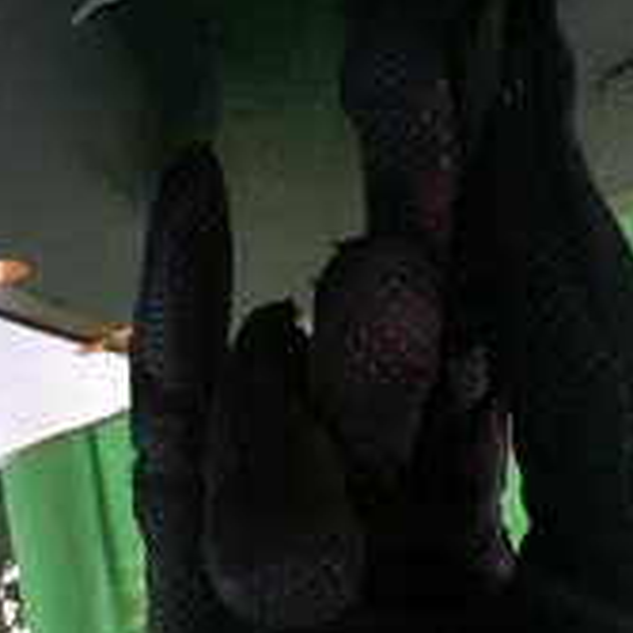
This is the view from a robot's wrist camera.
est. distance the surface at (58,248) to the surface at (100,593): 4 feet
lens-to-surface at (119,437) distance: 4 feet
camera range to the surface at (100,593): 4 feet
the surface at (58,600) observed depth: 4 feet
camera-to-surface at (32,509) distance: 4 feet
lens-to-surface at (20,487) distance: 4 feet
